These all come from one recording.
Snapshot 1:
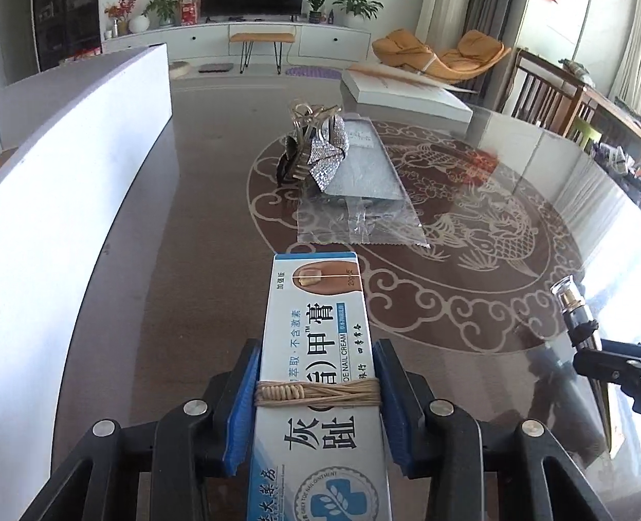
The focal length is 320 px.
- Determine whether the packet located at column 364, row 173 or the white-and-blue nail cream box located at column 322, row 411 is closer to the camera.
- The white-and-blue nail cream box.
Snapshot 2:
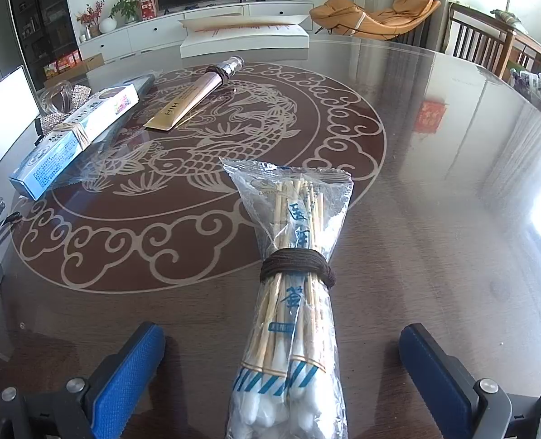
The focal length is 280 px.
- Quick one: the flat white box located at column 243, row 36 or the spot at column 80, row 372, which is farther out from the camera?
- The flat white box located at column 243, row 36.
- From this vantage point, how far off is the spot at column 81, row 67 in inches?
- Approximately 77.7 in.
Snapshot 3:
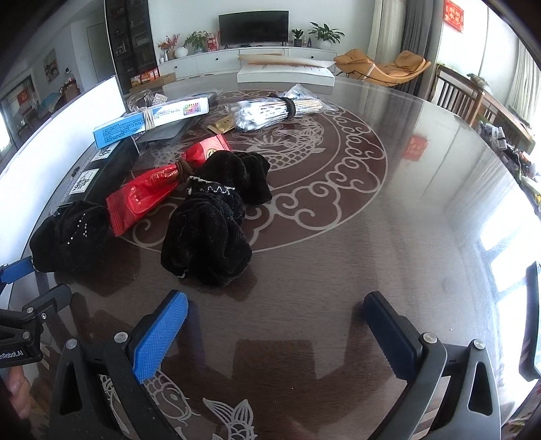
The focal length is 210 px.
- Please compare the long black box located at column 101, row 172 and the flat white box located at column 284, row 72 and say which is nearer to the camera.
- The long black box.
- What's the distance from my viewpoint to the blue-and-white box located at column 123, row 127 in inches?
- Approximately 6.2 in.
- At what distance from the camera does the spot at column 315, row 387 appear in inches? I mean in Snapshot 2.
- Approximately 2.7 in.
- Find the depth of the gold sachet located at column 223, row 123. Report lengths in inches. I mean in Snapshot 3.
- Approximately 8.9 in.
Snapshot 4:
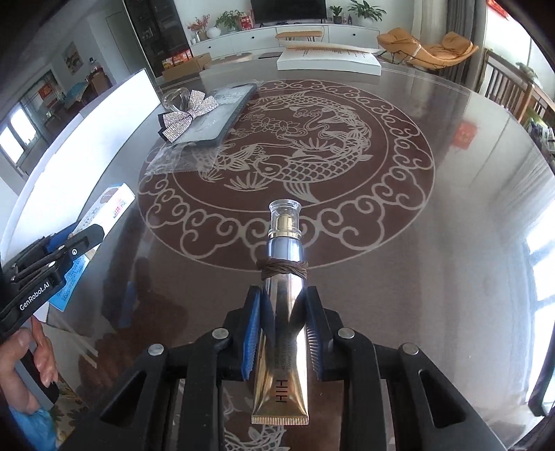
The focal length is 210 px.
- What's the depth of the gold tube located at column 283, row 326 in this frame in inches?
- Approximately 3.9 in.
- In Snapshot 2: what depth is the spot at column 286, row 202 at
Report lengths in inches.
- Approximately 4.8 in.
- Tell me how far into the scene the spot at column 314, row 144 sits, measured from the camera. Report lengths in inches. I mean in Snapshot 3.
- Approximately 8.1 in.
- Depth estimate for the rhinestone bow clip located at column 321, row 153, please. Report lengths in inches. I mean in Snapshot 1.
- Approximately 9.7 in.
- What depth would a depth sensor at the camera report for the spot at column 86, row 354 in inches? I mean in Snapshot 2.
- Approximately 4.1 in.
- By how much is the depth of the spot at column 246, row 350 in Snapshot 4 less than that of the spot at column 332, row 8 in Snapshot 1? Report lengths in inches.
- 82.1 in.
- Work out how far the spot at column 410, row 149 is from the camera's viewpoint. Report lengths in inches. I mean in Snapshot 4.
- Approximately 7.5 in.
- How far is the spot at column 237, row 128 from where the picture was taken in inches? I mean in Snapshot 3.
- Approximately 8.2 in.
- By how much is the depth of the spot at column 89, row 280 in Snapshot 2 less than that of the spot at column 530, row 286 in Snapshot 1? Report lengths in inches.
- 3.8 in.
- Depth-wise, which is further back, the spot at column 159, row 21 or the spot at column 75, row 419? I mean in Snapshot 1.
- The spot at column 159, row 21.
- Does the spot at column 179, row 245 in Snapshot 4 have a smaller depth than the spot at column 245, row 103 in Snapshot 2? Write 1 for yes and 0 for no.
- 1
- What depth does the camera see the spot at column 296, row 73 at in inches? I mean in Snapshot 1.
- Approximately 85.2 in.
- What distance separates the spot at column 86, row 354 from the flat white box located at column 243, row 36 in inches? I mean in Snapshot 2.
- Approximately 17.6 in.
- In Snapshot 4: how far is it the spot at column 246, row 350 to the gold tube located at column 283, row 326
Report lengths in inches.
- Approximately 1.3 in.
